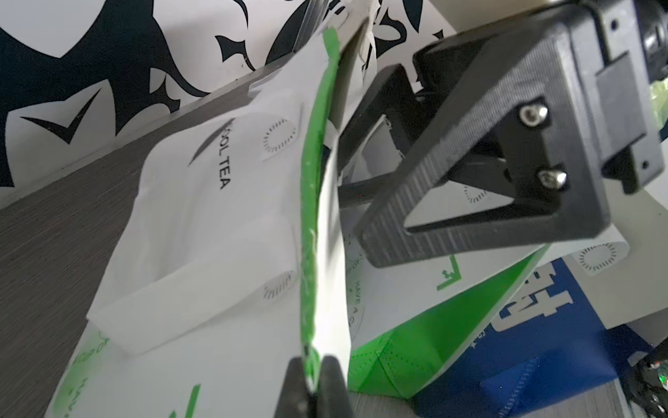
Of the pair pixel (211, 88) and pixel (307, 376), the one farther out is pixel (211, 88).
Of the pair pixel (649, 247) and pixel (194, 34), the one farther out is pixel (194, 34).
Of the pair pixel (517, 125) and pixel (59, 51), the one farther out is pixel (59, 51).
